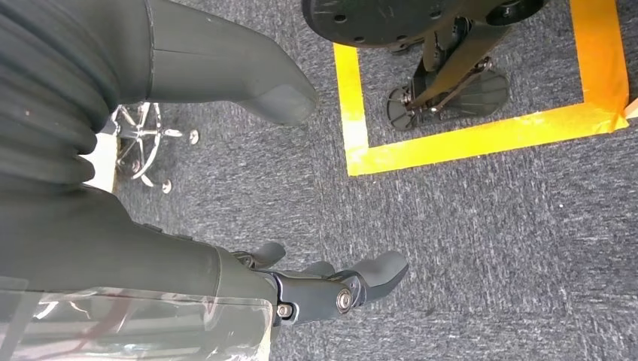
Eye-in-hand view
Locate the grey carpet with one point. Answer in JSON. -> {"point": [488, 249]}
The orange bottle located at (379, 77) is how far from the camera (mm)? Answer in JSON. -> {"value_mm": null}
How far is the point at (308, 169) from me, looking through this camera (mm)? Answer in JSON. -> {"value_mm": 848}
